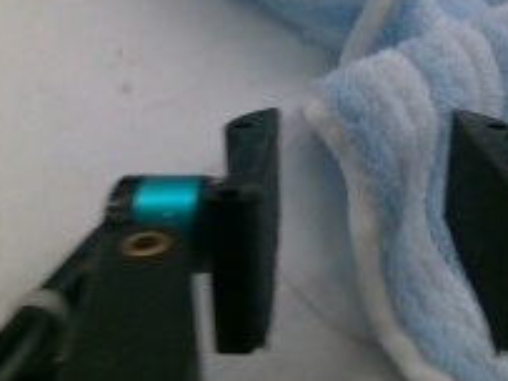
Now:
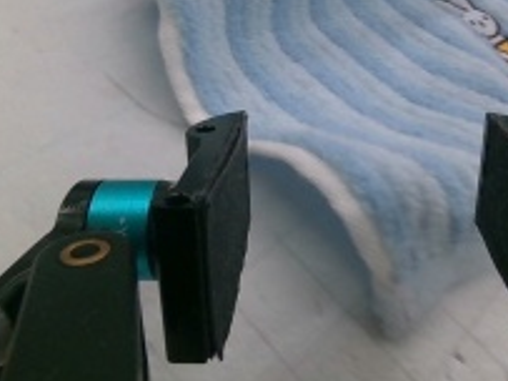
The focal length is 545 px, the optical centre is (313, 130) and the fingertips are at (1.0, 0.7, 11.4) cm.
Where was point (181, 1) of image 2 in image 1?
[384, 184]
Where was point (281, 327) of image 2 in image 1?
out of view
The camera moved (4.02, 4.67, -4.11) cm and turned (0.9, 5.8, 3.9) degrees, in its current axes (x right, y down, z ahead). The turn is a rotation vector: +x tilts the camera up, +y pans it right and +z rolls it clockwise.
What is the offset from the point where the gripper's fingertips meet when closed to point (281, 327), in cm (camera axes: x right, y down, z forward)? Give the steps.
Match in image 1: out of view, so can't triangulate
Depth by eye ≈ 12.4 cm
Right of the camera = (x − centre x) × depth ÷ focal length = (281 − 313) × 12.4 ÷ 545 = -0.7 cm
Down from the camera = (y − centre y) × depth ÷ focal length = (327 − 130) × 12.4 ÷ 545 = 4.5 cm
From the fingertips = (right, down, depth) − fingertips = (-0.7, 4.5, 12.4) − (1.0, 0.7, 11.4) = (-1.7, 3.8, 1.0) cm
Between the fingers? no
